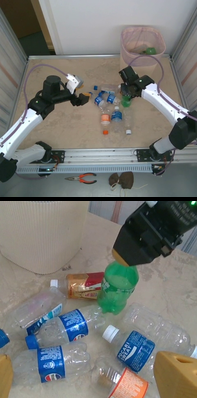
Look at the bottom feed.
How far away does the plastic bottles seen at 72,328 sit from the point where this was shot? Answer in a sentence.
Answer: The depth is 35.3cm.
Measure the straight-line distance from the spot at 83,238 to the spot at 39,327. Tell me briefly.
Answer: Around 37.4cm.
How far does the spot at 93,347 lie from the point of view of this shot? Answer in a sentence.
Answer: It's roughly 39.3cm from the lens.
Which of the spot at 31,312 and the spot at 83,238 is at the front, depth-wise? Answer in a sentence.
Answer: It looks like the spot at 31,312 is nearer.
Range to the spot at 39,327? Answer in a sentence.
Answer: It's roughly 36.1cm from the lens.
What depth would a depth sensor at the camera report for the spot at 76,311? Answer in a sentence.
Answer: The depth is 37.3cm.
Estimate the real-world distance between the spot at 93,347 and the plastic bottles seen at 72,328. Answer in a sentence.
Answer: They're about 7.0cm apart.
